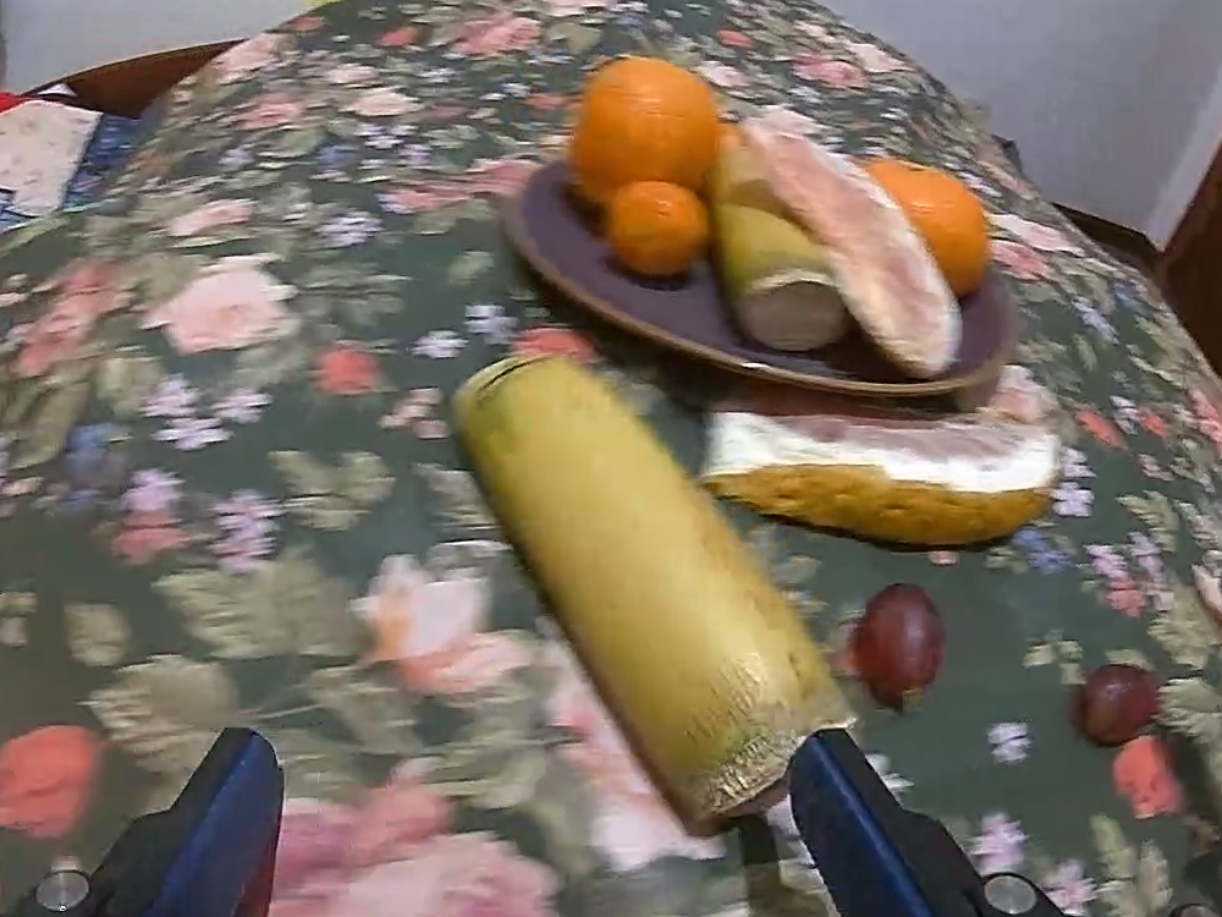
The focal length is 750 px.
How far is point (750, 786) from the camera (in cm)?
12.5
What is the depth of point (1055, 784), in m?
0.138
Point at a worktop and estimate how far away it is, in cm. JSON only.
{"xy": [47, 482], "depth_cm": 16.6}
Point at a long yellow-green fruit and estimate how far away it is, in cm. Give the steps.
Pixel: (634, 581)
Edges: (560, 625), (730, 521)
Apparent size = sqrt((730 - 560)^2 + (625 - 521)^2) = 199 px
Actual size: about 4.1 cm
Depth = focal length * actual size / apparent size = 750 * 4.1 / 199 = 15.5 cm
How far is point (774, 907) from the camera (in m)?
0.122
